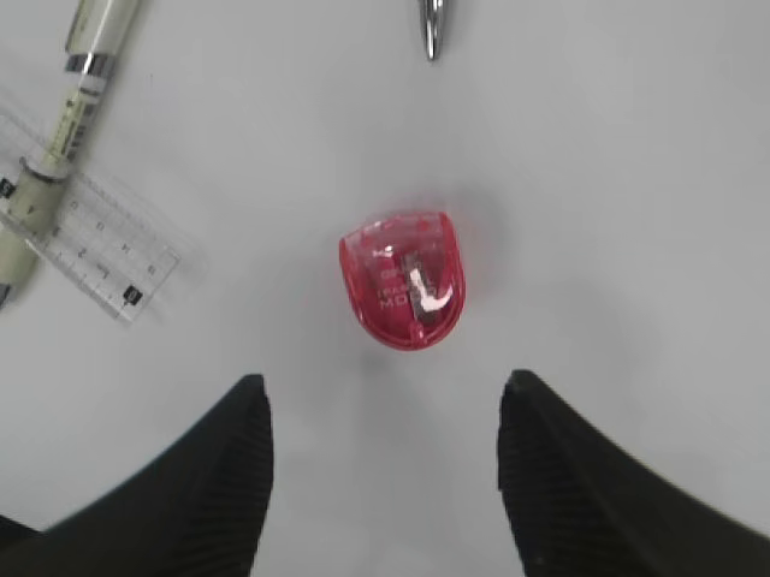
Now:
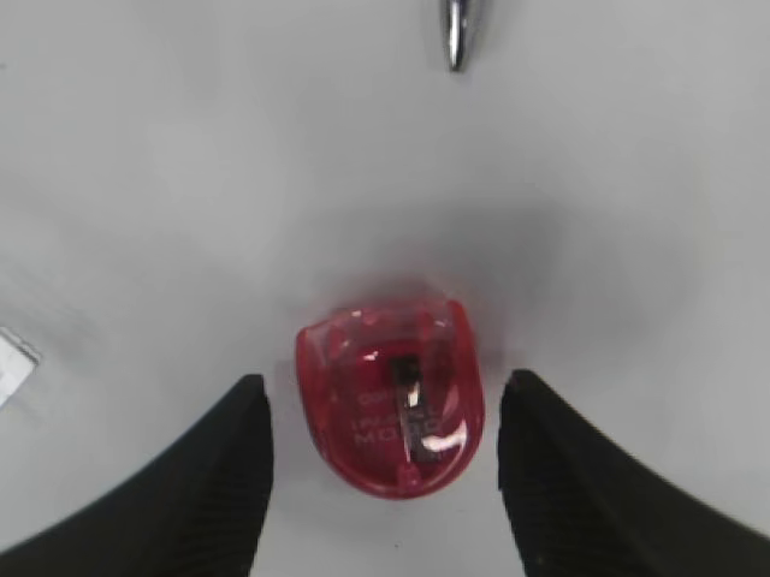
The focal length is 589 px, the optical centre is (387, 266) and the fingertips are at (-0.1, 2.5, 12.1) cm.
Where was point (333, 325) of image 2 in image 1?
[362, 232]
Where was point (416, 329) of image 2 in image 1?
[418, 232]
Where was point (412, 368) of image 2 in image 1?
[415, 255]
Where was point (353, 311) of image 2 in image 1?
[375, 222]
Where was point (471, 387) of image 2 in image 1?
[455, 266]
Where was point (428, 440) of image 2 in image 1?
[429, 302]
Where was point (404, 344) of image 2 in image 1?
[409, 241]
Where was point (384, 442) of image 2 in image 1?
[399, 305]
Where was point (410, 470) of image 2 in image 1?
[418, 326]
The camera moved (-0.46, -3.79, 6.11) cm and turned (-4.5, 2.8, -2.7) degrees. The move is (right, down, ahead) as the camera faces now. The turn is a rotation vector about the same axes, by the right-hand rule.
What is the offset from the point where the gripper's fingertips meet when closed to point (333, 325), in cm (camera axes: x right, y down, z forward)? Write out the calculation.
In image 1: (362, 232)
Lens distortion: small
With the camera's turn undone = (362, 232) rotated by (4.5, -2.8, 2.7) degrees = (336, 183)
Shift in y = 183 − 325 = -142 px
Pixels from centre = 183 − 266 = -83 px
Depth = (focal length × move down − pixels from centre × move ahead) ÷ shift = (589 × (-3.79) − (-83) × 6.11) ÷ (-142) = (-2232.31 − (-507.13)) ÷ (-142) = -1725.18 ÷ (-142) = 12.1 cm
Right of the camera = (x − centre x) × depth ÷ focal length = (333 − 387) × 12.1 ÷ 589 = -1.1 cm
Down from the camera = (y − centre y) × depth ÷ focal length = (325 − 266) × 12.1 ÷ 589 = 1.2 cm
From the fingertips = (right, down, depth) − fingertips = (-1.1, 1.2, 12.1) − (-0.1, 2.5, 12.1) = (-1.0, -1.3, 0.0) cm
Between the fingers? maybe
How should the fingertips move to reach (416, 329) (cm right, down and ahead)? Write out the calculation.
In image 1: (418, 232)
Lens distortion: small
With the camera's turn undone = (418, 232) rotated by (4.5, -2.8, 2.7) degrees = (392, 186)
Shift in y = 186 − 329 = -143 px
Pixels from centre = 186 − 266 = -80 px
Depth = (focal length × move down − pixels from centre × move ahead) ÷ shift = (589 × (-3.79) − (-80) × 6.11) ÷ (-143) = (-2232.31 − (-488.8)) ÷ (-143) = -1743.51 ÷ (-143) = 12.2 cm
Right of the camera = (x − centre x) × depth ÷ focal length = (416 − 387) × 12.2 ÷ 589 = 0.6 cm
Down from the camera = (y − centre y) × depth ÷ focal length = (329 − 266) × 12.2 ÷ 589 = 1.3 cm
From the fingertips = (right, down, depth) − fingertips = (0.6, 1.3, 12.2) − (-0.1, 2.5, 12.1) = (0.7, -1.2, 0.1) cm
Between the fingers? maybe
